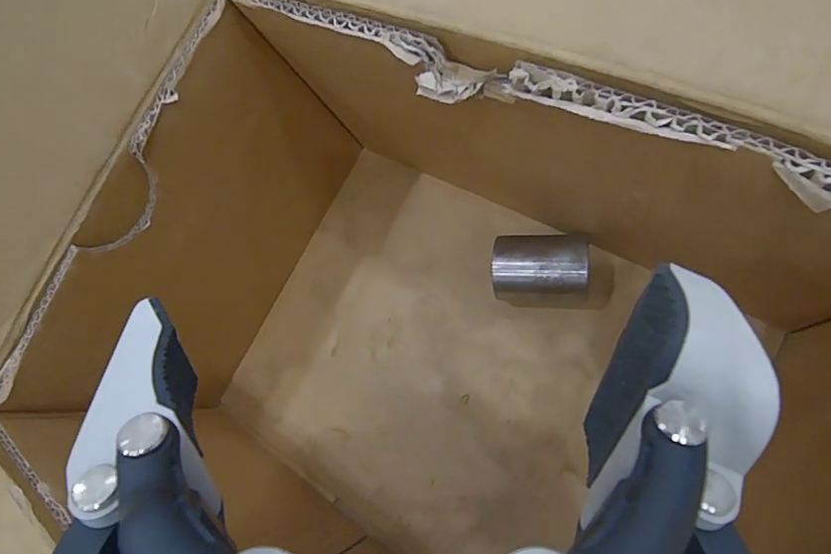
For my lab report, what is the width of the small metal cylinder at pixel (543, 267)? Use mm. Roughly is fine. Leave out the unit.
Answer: 52
